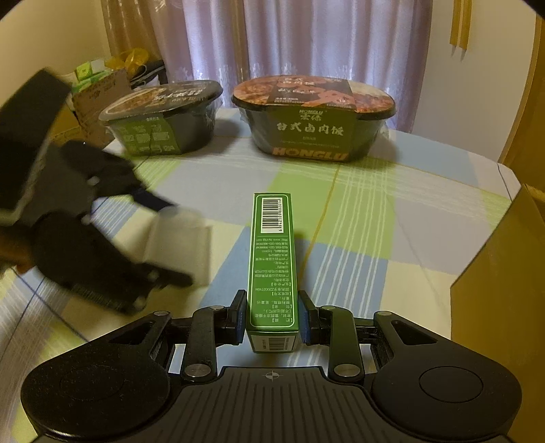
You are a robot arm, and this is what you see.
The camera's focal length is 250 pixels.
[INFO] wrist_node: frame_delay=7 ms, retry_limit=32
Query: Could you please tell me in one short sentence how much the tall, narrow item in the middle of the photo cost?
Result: I'm sorry, I can't tell its price from the photo.
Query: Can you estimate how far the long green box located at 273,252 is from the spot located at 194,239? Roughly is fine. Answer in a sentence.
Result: I get 121 millimeters.
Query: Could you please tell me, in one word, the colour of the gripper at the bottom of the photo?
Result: Black
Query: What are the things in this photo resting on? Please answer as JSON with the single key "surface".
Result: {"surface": "table"}
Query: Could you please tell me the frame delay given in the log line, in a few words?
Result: It is 7 ms.
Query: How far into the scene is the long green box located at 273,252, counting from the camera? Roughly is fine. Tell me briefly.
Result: About 152 millimeters.
